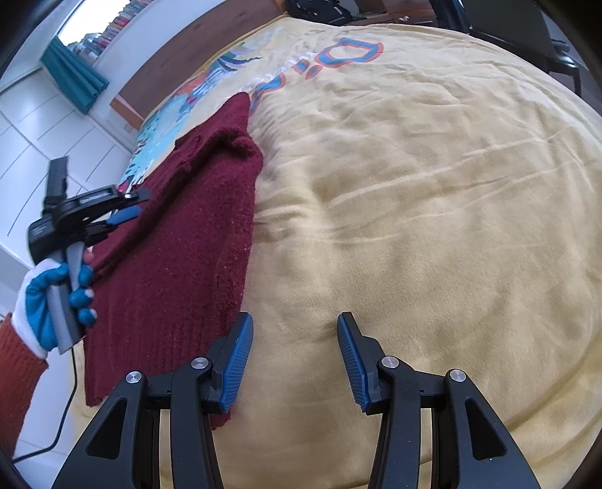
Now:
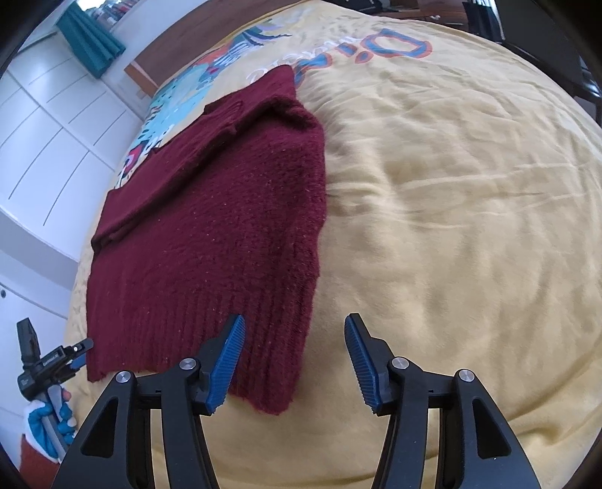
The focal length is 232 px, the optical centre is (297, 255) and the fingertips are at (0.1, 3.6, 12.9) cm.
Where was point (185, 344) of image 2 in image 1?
[152, 368]
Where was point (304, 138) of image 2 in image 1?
[241, 168]
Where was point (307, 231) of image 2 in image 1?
[228, 262]
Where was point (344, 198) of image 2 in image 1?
[272, 224]
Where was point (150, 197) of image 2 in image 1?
[126, 235]
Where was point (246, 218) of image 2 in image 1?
[193, 252]
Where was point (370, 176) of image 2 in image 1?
[297, 198]
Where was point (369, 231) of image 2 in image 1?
[291, 256]
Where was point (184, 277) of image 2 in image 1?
[152, 308]
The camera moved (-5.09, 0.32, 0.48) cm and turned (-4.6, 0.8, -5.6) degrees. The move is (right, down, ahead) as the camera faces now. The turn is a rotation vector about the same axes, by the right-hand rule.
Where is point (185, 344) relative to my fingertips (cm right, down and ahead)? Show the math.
Match in image 1: (152, 368)
Lens distortion: too large to triangulate
Depth by eye ≈ 16.0 cm
Right of the camera ≈ -8.9 cm
Down from the camera ≈ 7.1 cm
From the fingertips = (right, down, depth) - fingertips = (-8.9, 7.1, 16.0) - (0.1, 3.6, 12.9) = (-9.0, 3.5, 3.1) cm
Between the fingers? no
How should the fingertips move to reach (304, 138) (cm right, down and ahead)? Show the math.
Match in image 1: (241, 168)
Lens distortion: too large to triangulate
Depth by eye ≈ 18.6 cm
Right of the camera ≈ 0.6 cm
Down from the camera ≈ -10.4 cm
From the fingertips = (right, down, depth) - fingertips = (0.6, -10.4, 18.6) - (0.1, 3.6, 12.9) = (0.5, -14.0, 5.7) cm
Between the fingers? no
